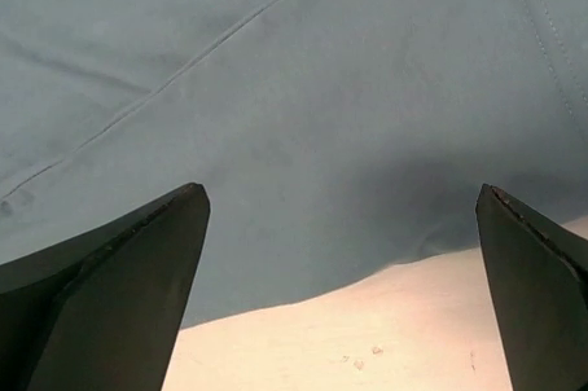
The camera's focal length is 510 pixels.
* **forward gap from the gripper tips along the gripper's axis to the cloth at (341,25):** 0.10 m
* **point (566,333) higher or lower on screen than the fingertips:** lower
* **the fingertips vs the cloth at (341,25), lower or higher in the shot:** lower
